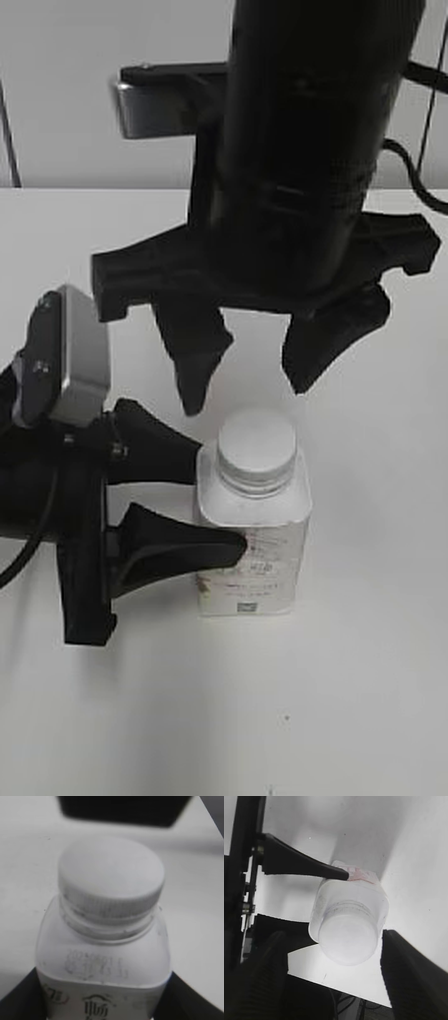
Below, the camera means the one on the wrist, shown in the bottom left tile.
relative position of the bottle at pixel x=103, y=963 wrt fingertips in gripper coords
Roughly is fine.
0 in right, 1 in up, 1 in back
